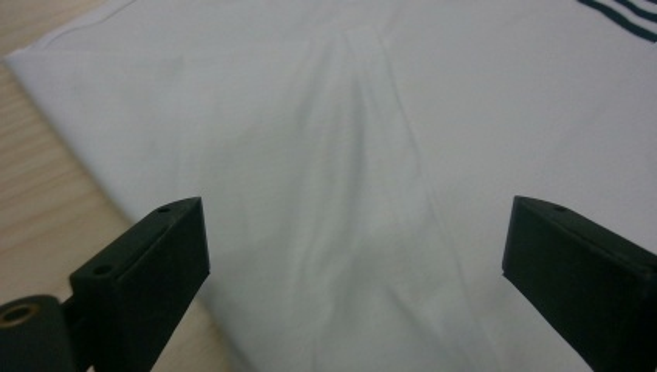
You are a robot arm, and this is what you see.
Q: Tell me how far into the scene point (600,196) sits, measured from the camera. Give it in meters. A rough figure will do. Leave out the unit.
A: 0.15
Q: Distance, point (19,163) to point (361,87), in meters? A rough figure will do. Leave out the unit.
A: 0.15
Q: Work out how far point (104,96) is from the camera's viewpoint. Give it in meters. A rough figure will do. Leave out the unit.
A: 0.15
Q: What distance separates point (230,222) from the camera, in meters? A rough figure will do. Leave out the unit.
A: 0.13
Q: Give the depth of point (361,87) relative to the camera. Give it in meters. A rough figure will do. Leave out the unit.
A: 0.17
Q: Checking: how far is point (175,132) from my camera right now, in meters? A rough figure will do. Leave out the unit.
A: 0.15
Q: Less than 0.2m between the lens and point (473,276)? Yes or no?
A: yes
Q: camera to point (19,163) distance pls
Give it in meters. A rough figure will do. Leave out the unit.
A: 0.14
